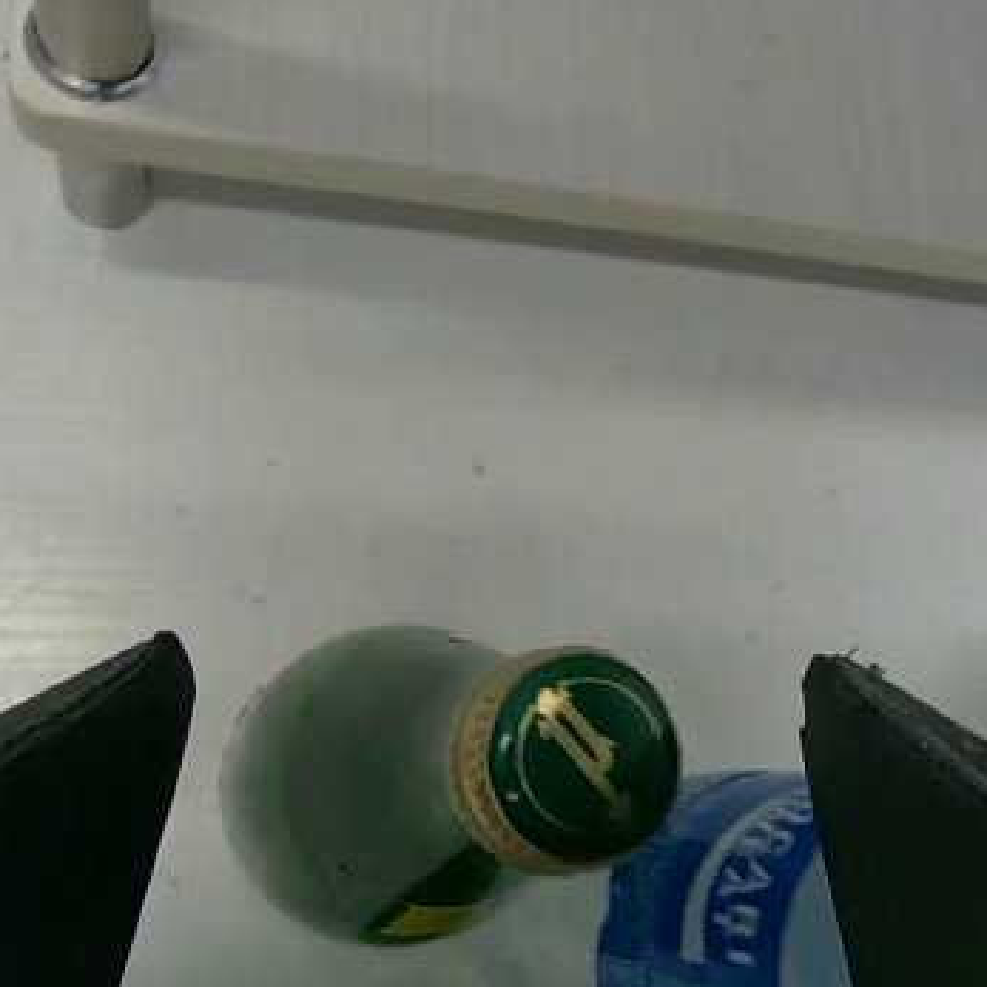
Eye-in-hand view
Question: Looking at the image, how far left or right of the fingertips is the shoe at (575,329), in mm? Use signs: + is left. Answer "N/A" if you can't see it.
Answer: N/A

Question: Where in the image do you see a gold-capped green bottle, and how far from the camera (in mm)? Answer "N/A" if you can't see it.
Answer: (339,792), 189 millimetres

